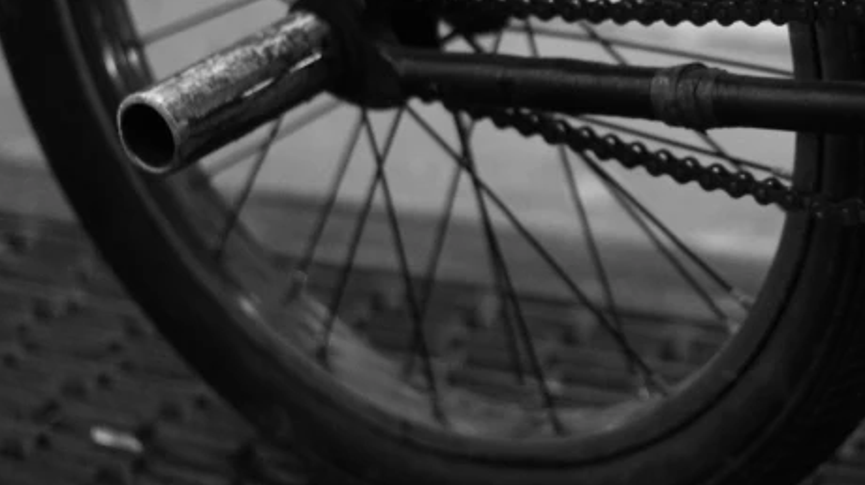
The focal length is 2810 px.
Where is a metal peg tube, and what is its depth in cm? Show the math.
Location: (226, 94)
Edge pixels: (126, 149), (328, 40)
Apparent size = √((328 - 126)² + (149 - 40)²) = 230 px
Physical size ≈ 10.2 cm
Depth = focal length · physical size / apparent size = 2810 · 10.2 / 230 = 124.6 cm
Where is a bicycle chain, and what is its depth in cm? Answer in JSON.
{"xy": [751, 14], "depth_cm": 120.7}
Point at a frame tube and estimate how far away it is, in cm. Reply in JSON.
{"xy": [691, 94], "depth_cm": 122.2}
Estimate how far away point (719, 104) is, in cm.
121.6
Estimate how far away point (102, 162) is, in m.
1.47
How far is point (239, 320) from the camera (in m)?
1.47
